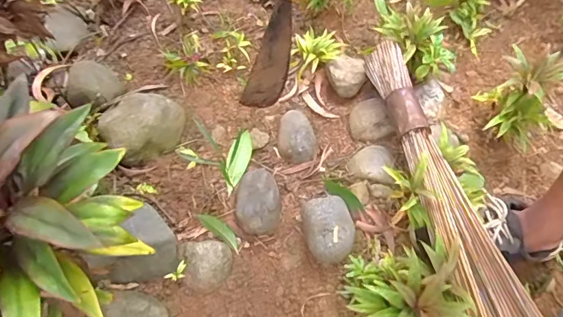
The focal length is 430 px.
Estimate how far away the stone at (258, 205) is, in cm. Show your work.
Edge pixels: (258, 168), (257, 235)
Real size ≈ 11.2 cm
Apparent size = √((258 - 257)² + (235 - 168)²) = 67 px
Depth = focal length × real size / apparent size = 430 × 11.2 / 67 = 71.9 cm
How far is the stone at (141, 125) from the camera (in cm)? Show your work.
Edge pixels: (97, 128), (184, 128)
Real size ≈ 15.2 cm
Apparent size = 184 - 97 = 87 px
Depth = focal length × real size / apparent size = 430 × 15.2 / 87 = 75.1 cm
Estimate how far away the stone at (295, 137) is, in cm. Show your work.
Edge pixels: (295, 109), (295, 164)
Real size ≈ 9.9 cm
Apparent size = 164 - 109 = 55 px
Depth = focal length × real size / apparent size = 430 × 9.9 / 55 = 77.4 cm
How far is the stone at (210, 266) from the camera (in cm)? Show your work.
Edge pixels: (206, 240), (206, 292)
Real size ≈ 8.1 cm
Apparent size = 292 - 240 = 52 px
Depth = focal length × real size / apparent size = 430 × 8.1 / 52 = 67.0 cm
